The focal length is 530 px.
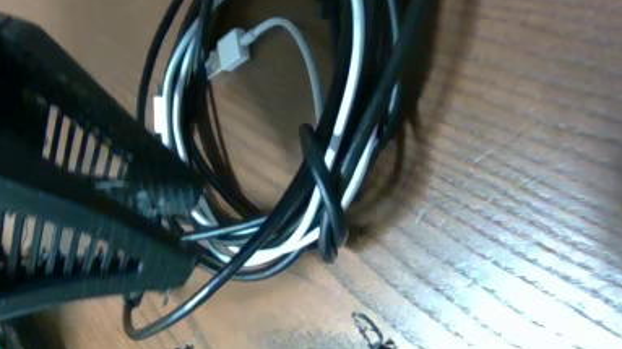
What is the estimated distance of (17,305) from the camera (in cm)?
13.2

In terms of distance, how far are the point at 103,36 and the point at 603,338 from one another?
0.307m

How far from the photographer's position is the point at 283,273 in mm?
210

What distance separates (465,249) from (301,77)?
9.0 cm

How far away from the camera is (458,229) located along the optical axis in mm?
158

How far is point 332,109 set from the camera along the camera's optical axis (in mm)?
169

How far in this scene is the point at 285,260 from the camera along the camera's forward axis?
0.191 m

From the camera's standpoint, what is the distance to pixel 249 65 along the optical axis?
22.5 cm

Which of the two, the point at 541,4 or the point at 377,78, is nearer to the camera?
the point at 541,4

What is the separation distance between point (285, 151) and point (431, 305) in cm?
8.3

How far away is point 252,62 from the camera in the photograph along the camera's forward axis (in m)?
0.224

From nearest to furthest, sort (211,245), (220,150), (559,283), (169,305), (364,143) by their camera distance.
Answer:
1. (559,283)
2. (364,143)
3. (211,245)
4. (220,150)
5. (169,305)

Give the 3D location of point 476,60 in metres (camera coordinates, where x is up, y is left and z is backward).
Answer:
(0.032, -0.046, -0.155)

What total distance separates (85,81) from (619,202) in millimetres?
151

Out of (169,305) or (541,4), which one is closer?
(541,4)

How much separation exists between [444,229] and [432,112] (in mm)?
35

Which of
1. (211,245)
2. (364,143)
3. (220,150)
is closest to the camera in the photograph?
(364,143)

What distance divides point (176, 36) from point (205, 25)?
46 millimetres

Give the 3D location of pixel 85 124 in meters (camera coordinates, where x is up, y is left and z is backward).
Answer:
(0.016, 0.070, -0.158)

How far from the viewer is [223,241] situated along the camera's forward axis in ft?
0.651

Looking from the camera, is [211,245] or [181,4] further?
[181,4]

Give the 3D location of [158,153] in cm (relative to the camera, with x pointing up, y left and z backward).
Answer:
(0.7, 5.0, -16.9)

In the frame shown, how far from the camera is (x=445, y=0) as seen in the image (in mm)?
162
